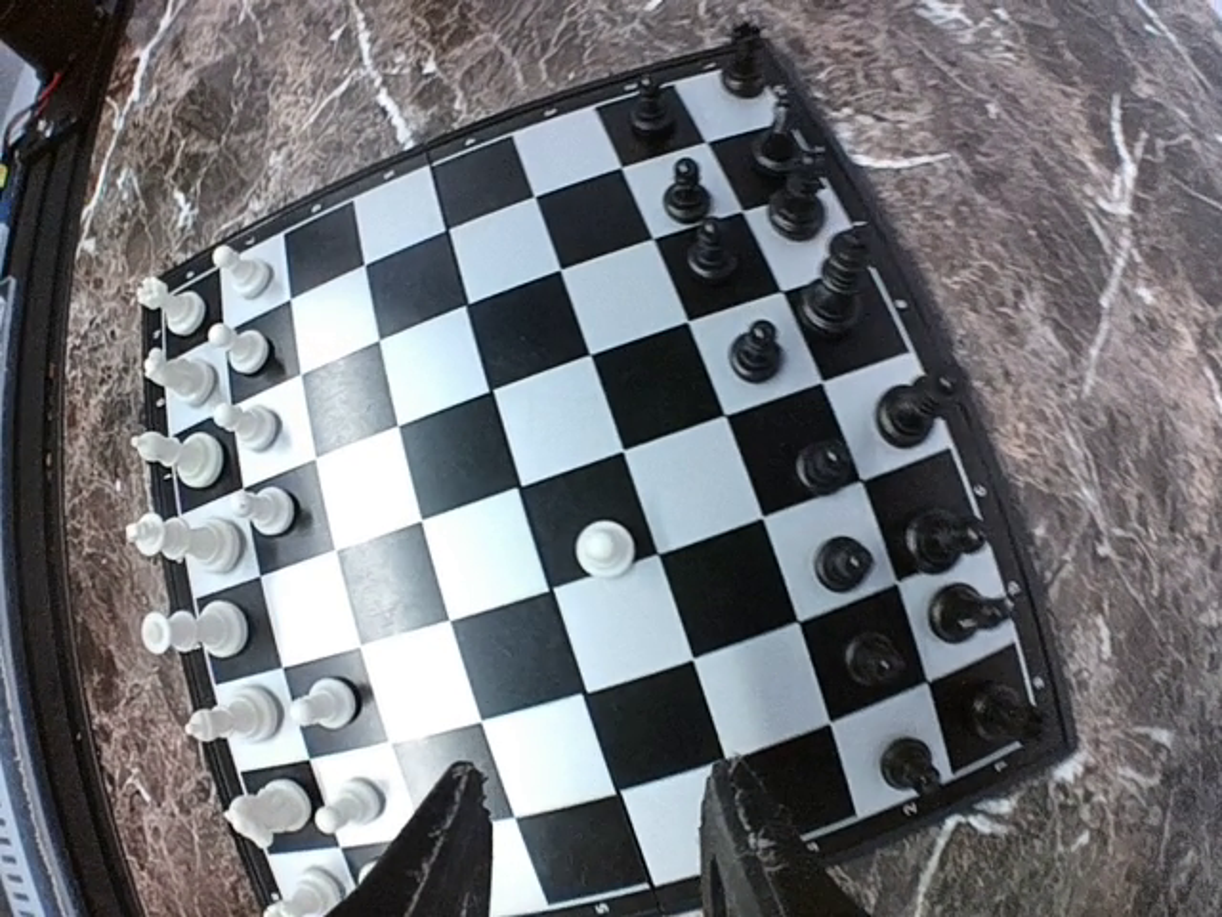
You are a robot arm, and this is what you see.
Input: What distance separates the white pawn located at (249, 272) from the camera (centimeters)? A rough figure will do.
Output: 21 cm.
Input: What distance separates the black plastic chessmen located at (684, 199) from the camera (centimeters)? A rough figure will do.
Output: 20 cm.
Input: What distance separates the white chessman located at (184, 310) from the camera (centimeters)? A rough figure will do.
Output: 22 cm.
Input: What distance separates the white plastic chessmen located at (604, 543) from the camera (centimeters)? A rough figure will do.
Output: 18 cm.
